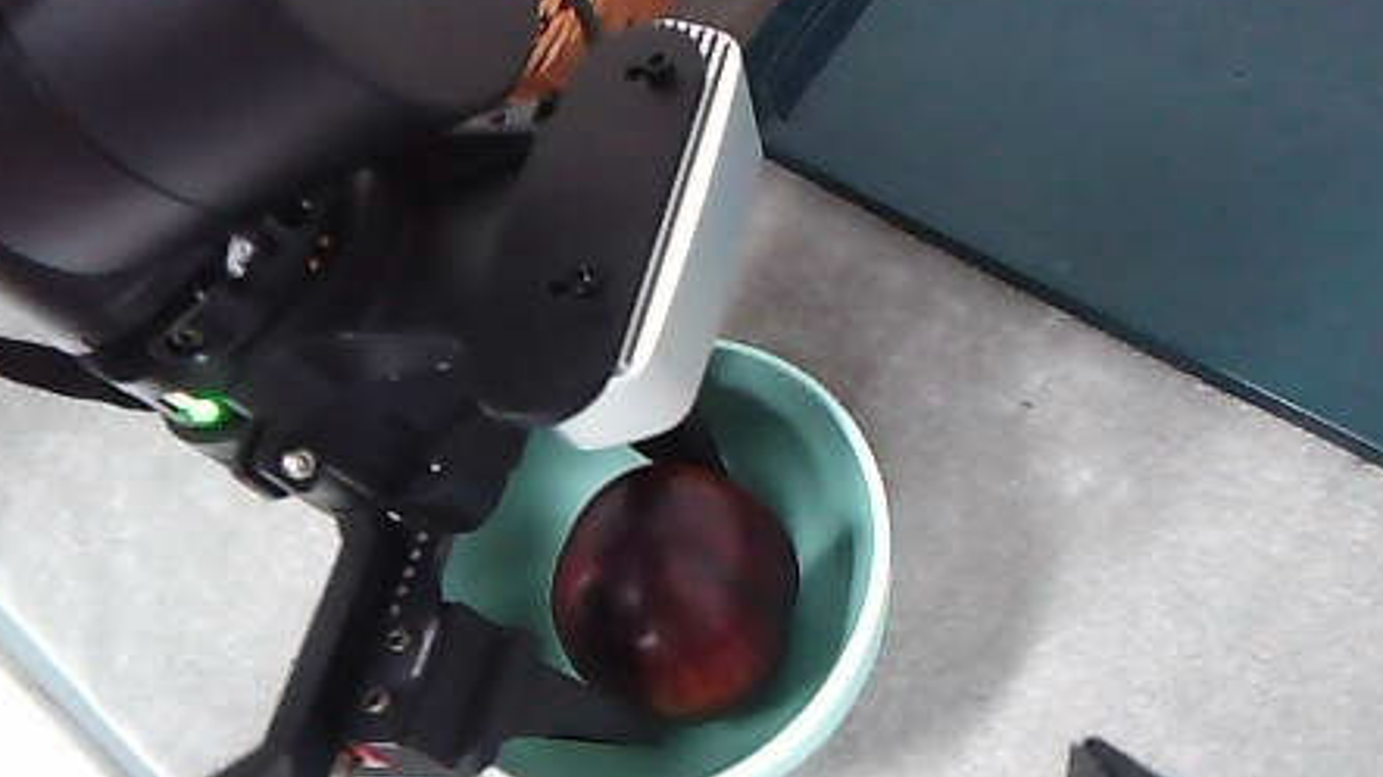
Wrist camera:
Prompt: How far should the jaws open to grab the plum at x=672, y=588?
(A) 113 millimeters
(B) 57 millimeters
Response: (B) 57 millimeters

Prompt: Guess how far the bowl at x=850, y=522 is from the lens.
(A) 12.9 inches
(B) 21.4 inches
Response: (A) 12.9 inches

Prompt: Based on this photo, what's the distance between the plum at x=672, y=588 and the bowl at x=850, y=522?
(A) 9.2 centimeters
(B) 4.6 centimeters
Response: (B) 4.6 centimeters

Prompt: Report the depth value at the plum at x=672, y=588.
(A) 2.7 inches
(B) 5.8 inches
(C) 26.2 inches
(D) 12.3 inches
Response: (D) 12.3 inches

